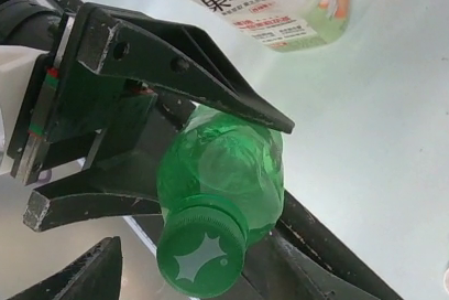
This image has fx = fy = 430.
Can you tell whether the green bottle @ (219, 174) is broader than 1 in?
Yes.
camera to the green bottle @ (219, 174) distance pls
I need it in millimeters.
177
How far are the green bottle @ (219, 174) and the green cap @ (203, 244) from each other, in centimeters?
4.6
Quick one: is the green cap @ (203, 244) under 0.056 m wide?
Yes.
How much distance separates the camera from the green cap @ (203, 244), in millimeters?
139
